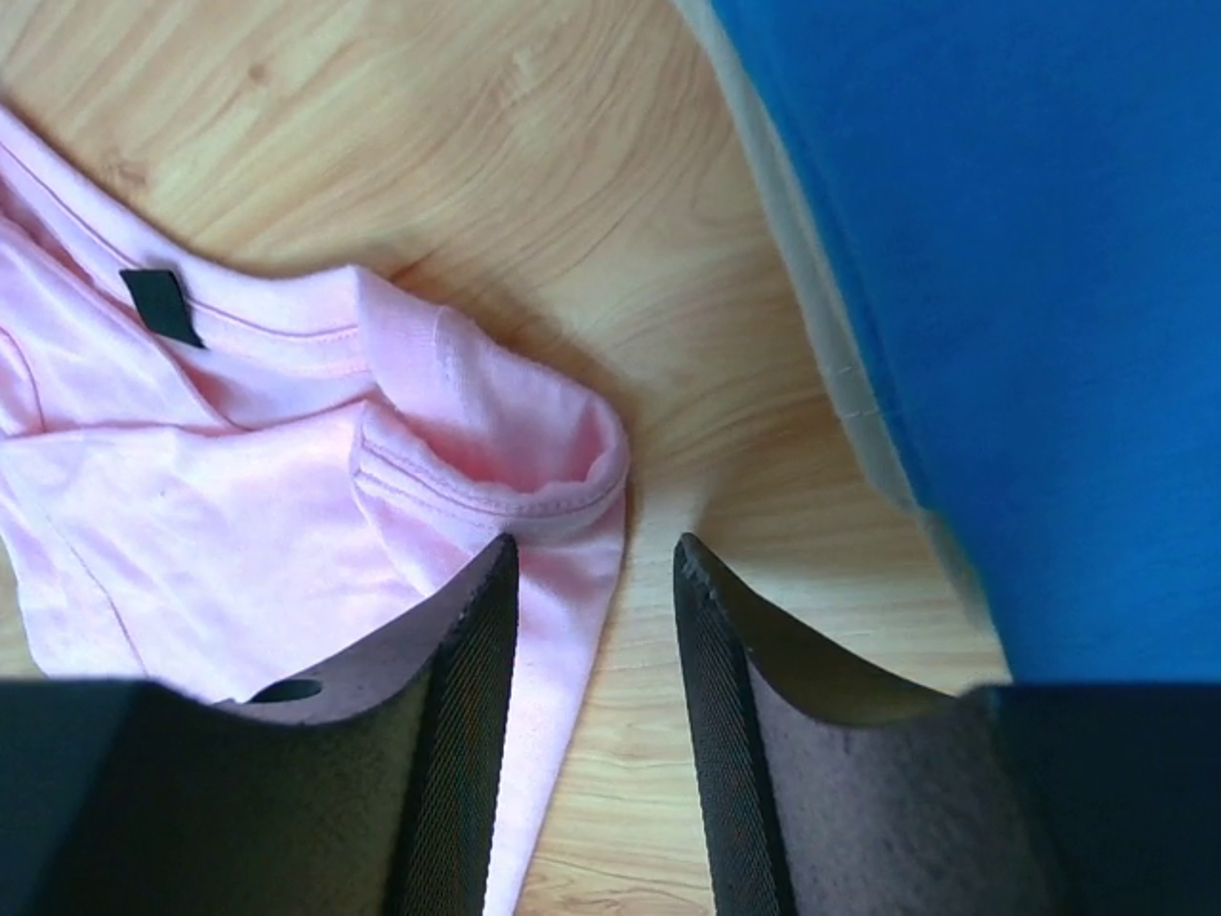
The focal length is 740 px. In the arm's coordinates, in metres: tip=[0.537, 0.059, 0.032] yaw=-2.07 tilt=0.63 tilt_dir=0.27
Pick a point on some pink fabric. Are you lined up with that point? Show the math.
Pink fabric: pixel (222, 510)
Spot straight below the gripper: (607, 544)
Gap right in the image: about -0.117 m
Gap up in the image: about -0.018 m (as if seen from straight overhead; perspective puts the point's pixel above the landing spot)
Image right, in the arm's axes = (cos(yaw), sin(yaw)) = (cos(-2.07), sin(-2.07)) = (-0.479, -0.878)
Image up, in the arm's axes = (-sin(yaw), cos(yaw)) = (0.878, -0.479)
Move = gap right * image right + gap up * image up = -0.117 * (-0.479, -0.878) + (-0.018) * (0.878, -0.479) = (0.040, 0.111) m
Target = tip + move = (0.537, 0.059) + (0.040, 0.111) = (0.577, 0.170) m
Distance to move = sqrt(0.040^2 + 0.111^2) = 0.118 m
Lined up (within 0.02 m)? 0.118 >= 0.02, so no
